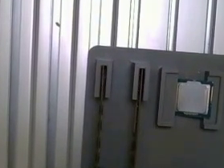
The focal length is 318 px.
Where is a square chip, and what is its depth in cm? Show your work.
Location: (197, 97)
Opposite edges: (176, 97), (211, 98)
Size in pixels = √((211 − 176)² + (98 − 97)²) = 35 px
Actual size ≈ 3.4 cm
Depth = focal length × actual size / size in pixels = 318 × 3.4 / 35 = 30.9 cm
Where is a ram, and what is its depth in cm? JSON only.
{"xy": [132, 139], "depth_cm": 32.5}
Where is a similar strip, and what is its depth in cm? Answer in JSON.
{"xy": [99, 130], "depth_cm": 32.2}
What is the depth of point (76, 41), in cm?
32.3
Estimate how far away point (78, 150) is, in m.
0.333
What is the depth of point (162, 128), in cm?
32.5
